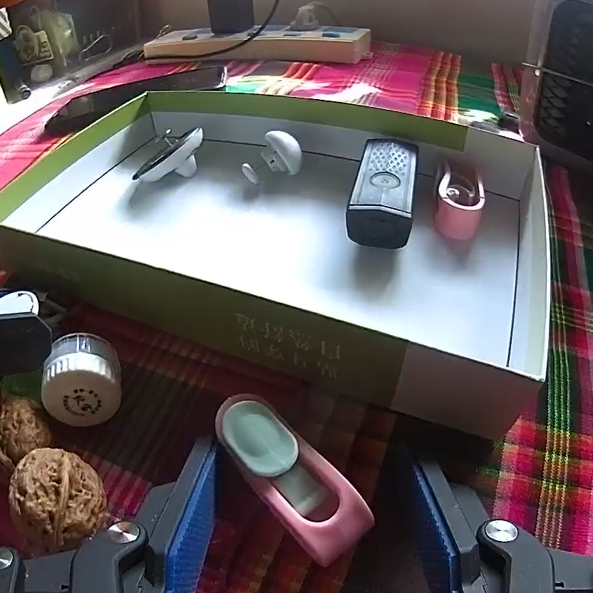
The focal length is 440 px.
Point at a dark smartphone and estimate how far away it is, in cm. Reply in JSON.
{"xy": [82, 111], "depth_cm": 30.3}
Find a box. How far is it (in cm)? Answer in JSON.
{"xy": [264, 246], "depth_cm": 18.7}
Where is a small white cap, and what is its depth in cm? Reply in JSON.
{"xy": [82, 368], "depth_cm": 11.9}
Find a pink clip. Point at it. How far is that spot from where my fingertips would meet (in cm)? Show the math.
Where the fingertips would meet: at (310, 458), depth ≈ 12.9 cm
Pink clip: at (292, 477), depth ≈ 10.6 cm
Ahead = object depth − fingertip depth = 10.6 − 12.9 = -2.3 cm
Right of the fingertips ≈ -0.5 cm
Down from the fingertips ≈ -0.1 cm
Distance = √(ahead² + right² + down²) = √((-2.3)² + (-0.5)² + (-0.1)²) = 2.4 cm
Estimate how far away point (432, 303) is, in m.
0.163
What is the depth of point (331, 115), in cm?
21.5
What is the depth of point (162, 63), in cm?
41.9
